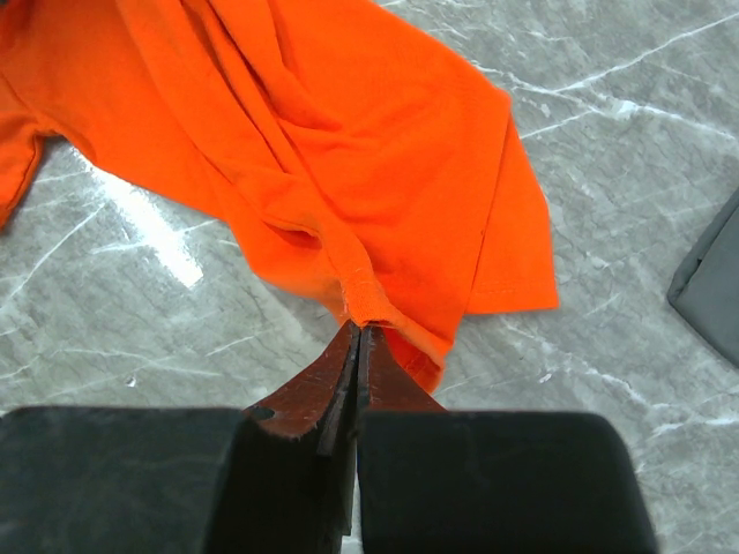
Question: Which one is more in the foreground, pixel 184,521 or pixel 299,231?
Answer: Pretty sure it's pixel 184,521.

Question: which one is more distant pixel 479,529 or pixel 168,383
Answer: It would be pixel 168,383.

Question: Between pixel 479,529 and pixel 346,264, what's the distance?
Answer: It's about 0.188 m.

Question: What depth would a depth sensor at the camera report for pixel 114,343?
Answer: Approximately 0.276 m.

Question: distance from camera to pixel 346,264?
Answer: The camera is 0.214 m from pixel 346,264.

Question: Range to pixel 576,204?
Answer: Approximately 0.297 m.

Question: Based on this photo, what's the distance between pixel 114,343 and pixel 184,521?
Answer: ~0.289 m

